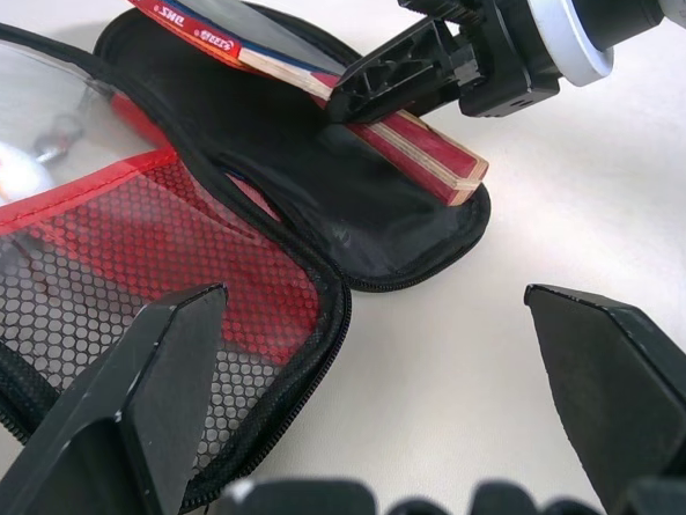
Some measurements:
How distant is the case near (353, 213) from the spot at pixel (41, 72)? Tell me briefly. About 18.7 cm, straight-line.
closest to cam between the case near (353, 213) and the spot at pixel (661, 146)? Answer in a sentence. The case near (353, 213) is nearer the lens.
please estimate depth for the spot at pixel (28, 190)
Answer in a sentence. It's about 17.1 cm away.
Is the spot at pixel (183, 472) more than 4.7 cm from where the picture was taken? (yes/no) Yes
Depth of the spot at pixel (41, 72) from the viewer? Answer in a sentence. It's roughly 24.3 cm from the lens.
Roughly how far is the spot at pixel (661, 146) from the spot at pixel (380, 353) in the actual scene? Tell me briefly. Just about 29.1 cm.
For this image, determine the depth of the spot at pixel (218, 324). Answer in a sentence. Its depth is about 10.1 cm.
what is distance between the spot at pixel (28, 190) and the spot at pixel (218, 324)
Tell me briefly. 12.2 cm
